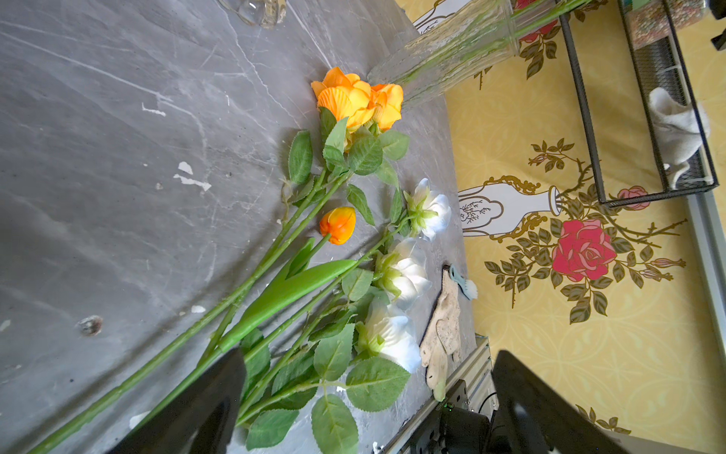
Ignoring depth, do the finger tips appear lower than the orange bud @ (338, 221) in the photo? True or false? true
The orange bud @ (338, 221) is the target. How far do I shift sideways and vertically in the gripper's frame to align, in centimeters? left 2.6 cm / down 3.1 cm
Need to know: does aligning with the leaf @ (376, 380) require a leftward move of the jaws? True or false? false
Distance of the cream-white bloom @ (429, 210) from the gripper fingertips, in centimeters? roughly 33.3 cm
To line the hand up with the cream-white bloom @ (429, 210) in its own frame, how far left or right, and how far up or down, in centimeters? right 10.4 cm / down 8.2 cm
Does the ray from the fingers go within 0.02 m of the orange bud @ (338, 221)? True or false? false
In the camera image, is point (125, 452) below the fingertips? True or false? true
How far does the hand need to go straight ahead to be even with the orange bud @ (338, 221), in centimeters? roughly 17.1 cm
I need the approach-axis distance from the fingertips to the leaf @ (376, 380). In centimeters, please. roughly 8.2 cm
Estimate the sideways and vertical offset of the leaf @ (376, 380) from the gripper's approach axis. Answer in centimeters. right 1.1 cm / down 13.8 cm
